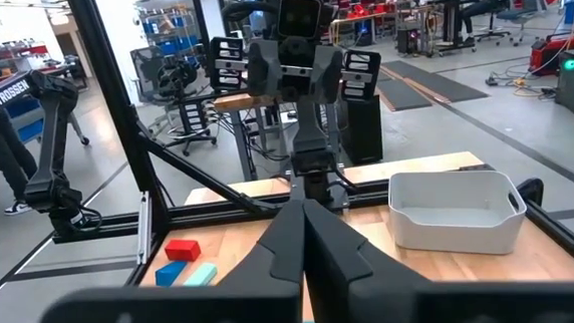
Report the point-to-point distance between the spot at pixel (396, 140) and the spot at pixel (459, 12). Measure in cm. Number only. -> 359
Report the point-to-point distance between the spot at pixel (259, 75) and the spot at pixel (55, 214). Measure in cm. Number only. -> 64
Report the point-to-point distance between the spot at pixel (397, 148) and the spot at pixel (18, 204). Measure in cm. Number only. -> 338
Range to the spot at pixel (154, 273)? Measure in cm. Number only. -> 60
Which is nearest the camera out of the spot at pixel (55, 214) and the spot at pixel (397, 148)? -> spot at pixel (55, 214)
